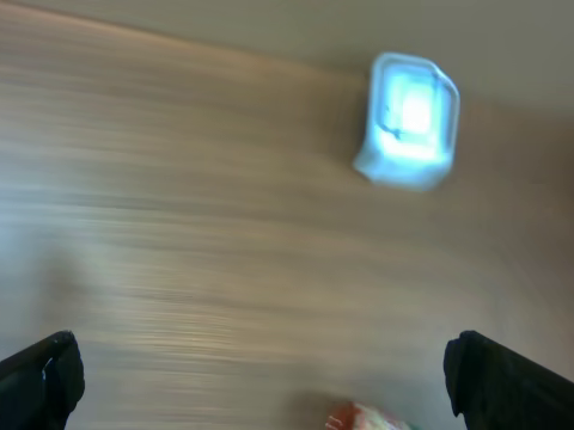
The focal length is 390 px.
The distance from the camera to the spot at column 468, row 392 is 9.3 cm.
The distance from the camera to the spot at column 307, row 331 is 42.2 cm.
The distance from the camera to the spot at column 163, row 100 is 47.1 cm.
